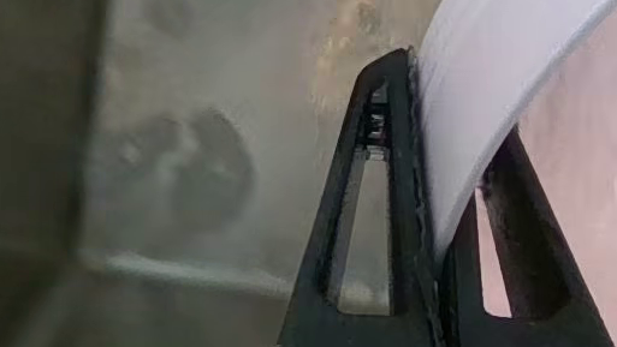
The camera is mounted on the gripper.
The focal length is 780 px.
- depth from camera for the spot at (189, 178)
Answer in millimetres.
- 453 mm
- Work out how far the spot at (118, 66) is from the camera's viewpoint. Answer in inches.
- 16.6 in
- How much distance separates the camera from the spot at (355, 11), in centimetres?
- 43.3 cm
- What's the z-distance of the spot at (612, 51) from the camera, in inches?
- 6.0 in
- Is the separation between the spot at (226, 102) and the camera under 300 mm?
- nope
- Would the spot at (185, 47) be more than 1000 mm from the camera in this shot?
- nope
